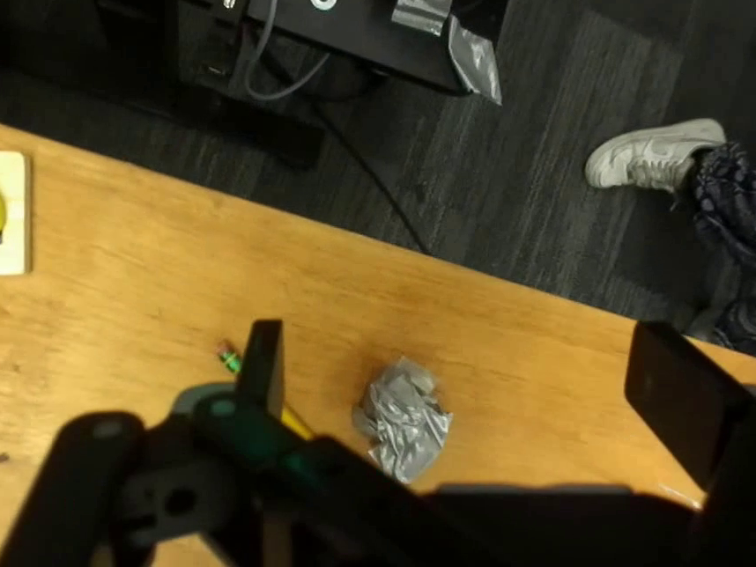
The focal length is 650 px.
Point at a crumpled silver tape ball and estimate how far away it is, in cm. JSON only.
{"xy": [407, 423], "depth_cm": 30.7}
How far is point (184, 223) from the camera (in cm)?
30.6
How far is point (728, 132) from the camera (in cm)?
145.2
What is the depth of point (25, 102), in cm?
112.3
